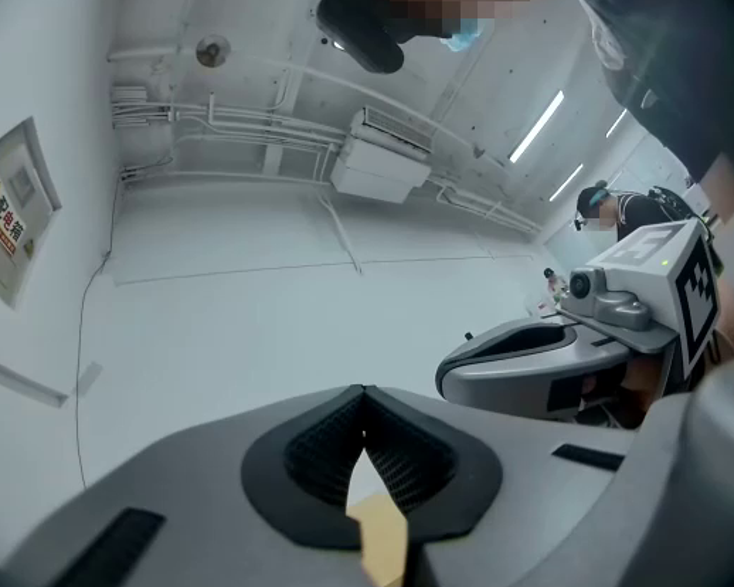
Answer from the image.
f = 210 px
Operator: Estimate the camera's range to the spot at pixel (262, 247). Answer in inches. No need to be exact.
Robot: Approximately 56 in.
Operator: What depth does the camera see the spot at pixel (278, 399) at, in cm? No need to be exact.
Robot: Approximately 97 cm.
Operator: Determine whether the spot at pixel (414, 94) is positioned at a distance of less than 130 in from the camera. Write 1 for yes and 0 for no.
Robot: 1
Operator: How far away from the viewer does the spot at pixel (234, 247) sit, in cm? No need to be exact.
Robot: Approximately 132 cm.
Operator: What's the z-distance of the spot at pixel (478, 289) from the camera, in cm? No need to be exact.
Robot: Approximately 239 cm.
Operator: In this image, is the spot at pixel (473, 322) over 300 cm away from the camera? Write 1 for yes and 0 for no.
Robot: 0
